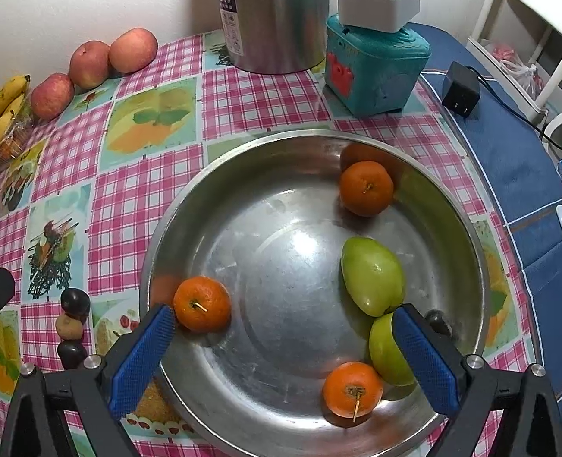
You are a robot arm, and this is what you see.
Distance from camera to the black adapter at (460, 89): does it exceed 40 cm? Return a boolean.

False

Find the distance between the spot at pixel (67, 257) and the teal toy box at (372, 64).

32.1 cm

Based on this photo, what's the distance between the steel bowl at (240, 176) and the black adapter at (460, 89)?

25.7 cm

